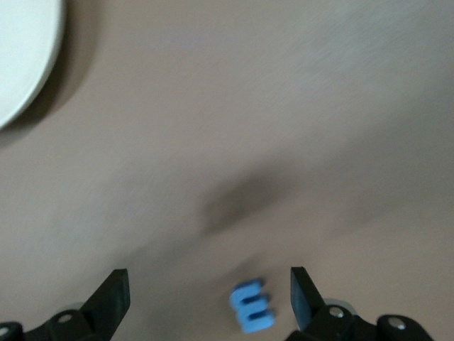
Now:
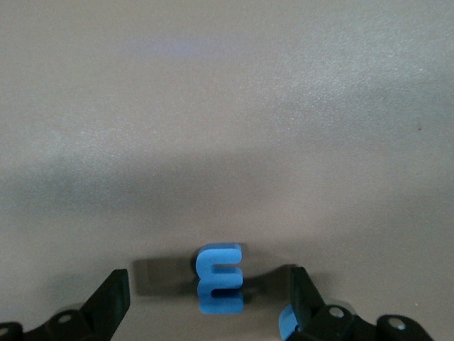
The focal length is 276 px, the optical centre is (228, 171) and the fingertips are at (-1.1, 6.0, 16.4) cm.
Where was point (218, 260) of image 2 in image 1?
[247, 293]
